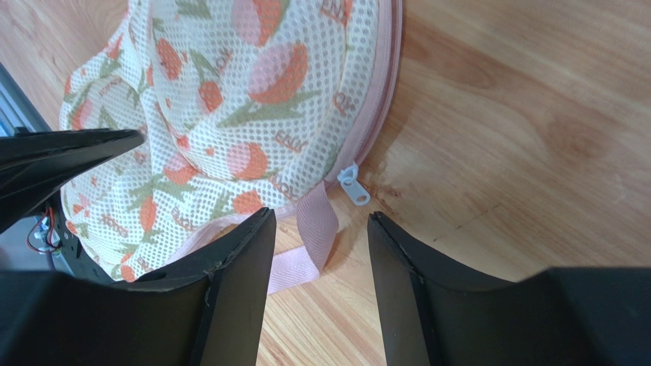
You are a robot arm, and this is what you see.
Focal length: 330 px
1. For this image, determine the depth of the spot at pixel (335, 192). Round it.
7 inches.
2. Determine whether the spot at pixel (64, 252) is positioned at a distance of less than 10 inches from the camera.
No.
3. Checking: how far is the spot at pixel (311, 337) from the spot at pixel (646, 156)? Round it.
7 inches.
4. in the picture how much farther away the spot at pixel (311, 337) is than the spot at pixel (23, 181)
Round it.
4 inches.
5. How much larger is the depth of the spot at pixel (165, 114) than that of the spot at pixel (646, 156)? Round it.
3 inches.
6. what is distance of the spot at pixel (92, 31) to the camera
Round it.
11 inches.
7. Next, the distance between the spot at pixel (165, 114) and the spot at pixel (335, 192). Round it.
4 inches.
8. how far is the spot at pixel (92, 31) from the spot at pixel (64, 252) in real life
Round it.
11 inches.
